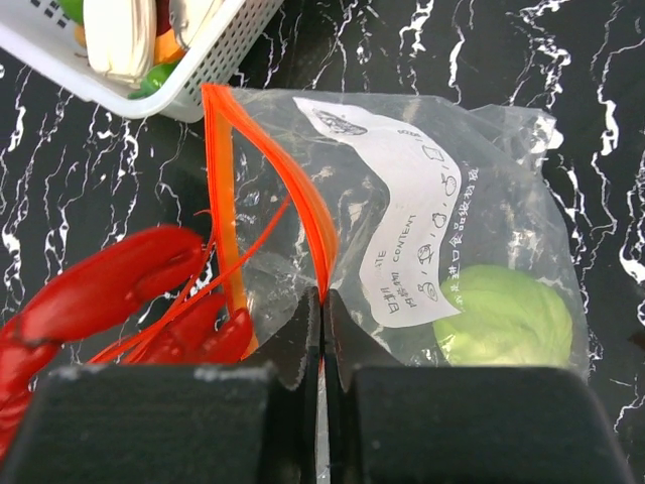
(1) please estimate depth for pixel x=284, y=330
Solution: 10.2 cm
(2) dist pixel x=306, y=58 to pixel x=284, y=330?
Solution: 36.8 cm
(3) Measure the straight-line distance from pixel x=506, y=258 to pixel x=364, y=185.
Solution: 14.2 cm
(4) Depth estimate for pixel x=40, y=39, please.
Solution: 35.9 cm
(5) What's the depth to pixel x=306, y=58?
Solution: 40.2 cm
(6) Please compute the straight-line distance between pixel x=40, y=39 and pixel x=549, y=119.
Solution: 47.4 cm
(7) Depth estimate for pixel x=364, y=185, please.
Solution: 36.3 cm
